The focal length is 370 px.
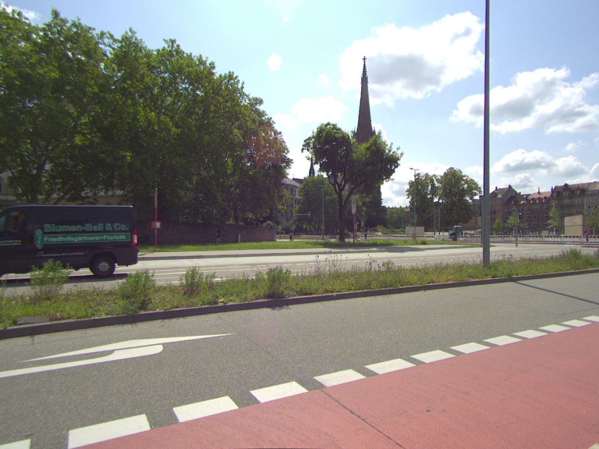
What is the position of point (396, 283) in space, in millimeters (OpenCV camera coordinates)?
(2330, 1369, 9032)

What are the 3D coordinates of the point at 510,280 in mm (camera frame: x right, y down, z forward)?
(5869, 1501, 10612)

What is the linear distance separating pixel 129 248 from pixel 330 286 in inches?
277

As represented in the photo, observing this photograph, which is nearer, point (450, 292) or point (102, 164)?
point (450, 292)

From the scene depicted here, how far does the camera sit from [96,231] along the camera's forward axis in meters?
10.9

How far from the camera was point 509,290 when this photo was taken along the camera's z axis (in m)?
8.92

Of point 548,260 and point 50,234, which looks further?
point 548,260

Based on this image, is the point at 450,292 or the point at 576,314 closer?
the point at 576,314

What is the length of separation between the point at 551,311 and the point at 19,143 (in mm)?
30661

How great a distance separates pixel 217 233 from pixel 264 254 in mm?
21509

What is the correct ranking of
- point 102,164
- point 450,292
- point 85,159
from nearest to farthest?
point 450,292
point 85,159
point 102,164

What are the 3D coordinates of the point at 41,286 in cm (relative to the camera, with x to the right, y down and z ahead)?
(-450, 104, 621)

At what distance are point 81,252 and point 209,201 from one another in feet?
89.7

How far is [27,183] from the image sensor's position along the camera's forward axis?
91.5 ft

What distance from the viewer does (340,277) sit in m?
8.84

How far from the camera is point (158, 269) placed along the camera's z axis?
13.1 meters

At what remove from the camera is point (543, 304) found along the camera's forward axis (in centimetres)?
741

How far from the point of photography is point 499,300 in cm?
773

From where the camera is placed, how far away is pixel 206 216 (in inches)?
1650

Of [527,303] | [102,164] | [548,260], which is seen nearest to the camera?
[527,303]

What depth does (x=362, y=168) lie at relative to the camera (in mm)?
32776

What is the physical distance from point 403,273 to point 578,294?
3771mm

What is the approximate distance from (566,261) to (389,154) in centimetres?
2058
